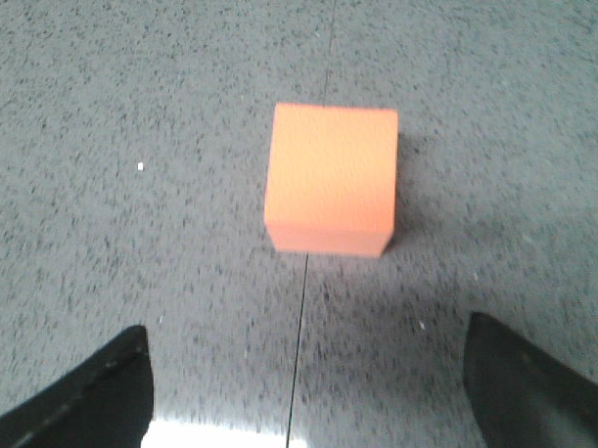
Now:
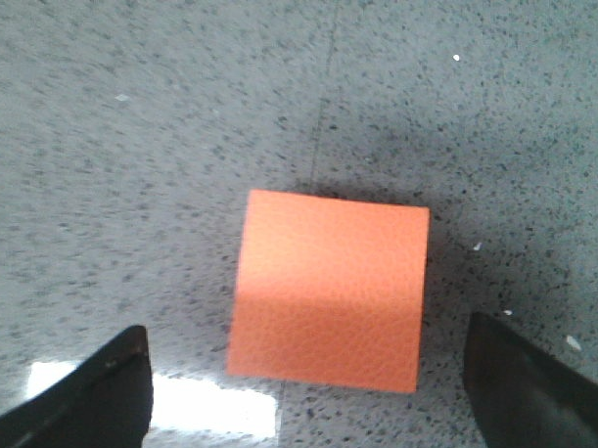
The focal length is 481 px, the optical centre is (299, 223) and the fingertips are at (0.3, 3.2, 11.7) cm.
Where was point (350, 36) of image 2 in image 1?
[345, 27]
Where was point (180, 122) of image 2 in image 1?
[223, 92]
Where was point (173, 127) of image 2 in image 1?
[218, 95]
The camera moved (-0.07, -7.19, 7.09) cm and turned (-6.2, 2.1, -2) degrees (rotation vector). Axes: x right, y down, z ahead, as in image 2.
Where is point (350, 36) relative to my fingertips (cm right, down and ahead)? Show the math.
Same point in image 1: (345, 27)
Lens distortion: small
Corrected for the turn = (345, 27) rotated by (6.2, -2.1, 2) degrees = (337, -34)
Parallax in y = -34 - 36 = -70 px
Pixels from centre = -34 - 223 = -257 px
Depth = (focal length * move down - pixels from centre * move ahead) / parallax = (481 * (-7.19) - (-257) * 7.09) / (-70) = (-3458.39 - (-1822.13)) / (-70) = -1636.26 / (-70) = 23.4 cm
Right of the camera = (x - centre x) * depth / focal length = (350 - 299) * 23.4 / 481 = 2.5 cm
Down from the camera = (y - centre y) * depth / focal length = (36 - 223) * 23.4 / 481 = -9.1 cm
Offset = (right, down, depth) - fingertips = (2.5, -9.1, 23.4) - (0.3, 3.2, 11.7) = (2.2, -12.3, 11.7) cm
Between the fingers? no
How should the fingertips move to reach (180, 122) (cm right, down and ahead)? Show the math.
Same point in image 1: (223, 92)
Lens distortion: small
Corrected for the turn = (223, 92) rotated by (6.2, -2.1, 2) degrees = (207, 30)
Parallax in y = 30 - 122 = -92 px
Pixels from centre = 30 - 223 = -193 px
Depth = (focal length * move down - pixels from centre * move ahead) / parallax = (481 * (-7.19) - (-193) * 7.09) / (-92) = (-3458.39 - (-1368.37)) / (-92) = -2090.02 / (-92) = 22.7 cm
Right of the camera = (x - centre x) * depth / focal length = (180 - 299) * 22.7 / 481 = -5.6 cm
Down from the camera = (y - centre y) * depth / focal length = (122 - 223) * 22.7 / 481 = -4.8 cm
Offset = (right, down, depth) - fingertips = (-5.6, -4.8, 22.7) - (0.3, 3.2, 11.7) = (-5.9, -8.0, 11.0) cm
Between the fingers? no
